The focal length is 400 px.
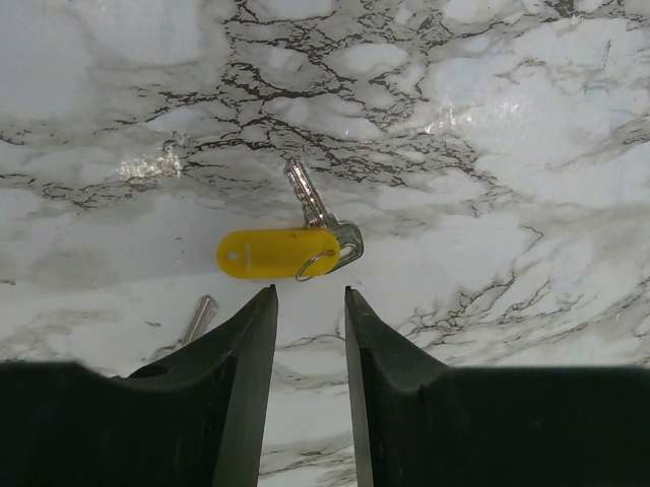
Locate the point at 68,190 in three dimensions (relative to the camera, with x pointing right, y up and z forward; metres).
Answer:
(-0.085, 0.019, 0.130)

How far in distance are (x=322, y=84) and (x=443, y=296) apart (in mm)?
121

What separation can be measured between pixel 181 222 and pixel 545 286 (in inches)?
7.39

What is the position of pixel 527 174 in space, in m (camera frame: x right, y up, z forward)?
(0.085, 0.032, 0.168)

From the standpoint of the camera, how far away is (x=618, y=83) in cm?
15.4

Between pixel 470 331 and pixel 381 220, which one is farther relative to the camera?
pixel 470 331

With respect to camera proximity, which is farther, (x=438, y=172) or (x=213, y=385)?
(x=438, y=172)

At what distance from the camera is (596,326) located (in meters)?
0.25

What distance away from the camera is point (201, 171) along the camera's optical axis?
0.14 m

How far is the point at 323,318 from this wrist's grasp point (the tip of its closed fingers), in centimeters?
4.3

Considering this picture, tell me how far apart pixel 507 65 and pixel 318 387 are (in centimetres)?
17.6

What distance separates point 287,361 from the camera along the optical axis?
0.663 ft

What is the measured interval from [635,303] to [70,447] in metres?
0.30

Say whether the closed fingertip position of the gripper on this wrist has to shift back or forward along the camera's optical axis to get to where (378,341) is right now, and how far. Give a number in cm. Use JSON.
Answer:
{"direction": "back", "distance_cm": 5.4}

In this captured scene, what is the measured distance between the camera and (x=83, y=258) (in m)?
0.14

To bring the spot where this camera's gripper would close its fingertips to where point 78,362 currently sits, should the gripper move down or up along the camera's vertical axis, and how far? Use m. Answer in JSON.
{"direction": "down", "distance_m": 0.031}

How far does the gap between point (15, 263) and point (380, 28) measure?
14.8 cm

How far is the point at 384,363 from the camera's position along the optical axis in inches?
3.16

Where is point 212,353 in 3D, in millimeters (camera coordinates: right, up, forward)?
(-25, -23, 86)

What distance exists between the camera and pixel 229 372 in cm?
7.8

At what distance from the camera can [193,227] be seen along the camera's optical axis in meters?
0.15

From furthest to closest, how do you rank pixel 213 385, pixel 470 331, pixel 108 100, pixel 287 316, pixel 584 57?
pixel 470 331 → pixel 287 316 → pixel 584 57 → pixel 108 100 → pixel 213 385

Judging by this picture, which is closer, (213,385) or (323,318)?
(213,385)

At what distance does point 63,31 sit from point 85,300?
0.314ft

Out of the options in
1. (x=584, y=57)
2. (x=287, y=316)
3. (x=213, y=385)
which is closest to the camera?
(x=213, y=385)

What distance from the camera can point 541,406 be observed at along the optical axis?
32 mm

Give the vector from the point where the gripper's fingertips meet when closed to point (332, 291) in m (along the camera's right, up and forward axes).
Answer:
(0.009, -0.001, 0.032)
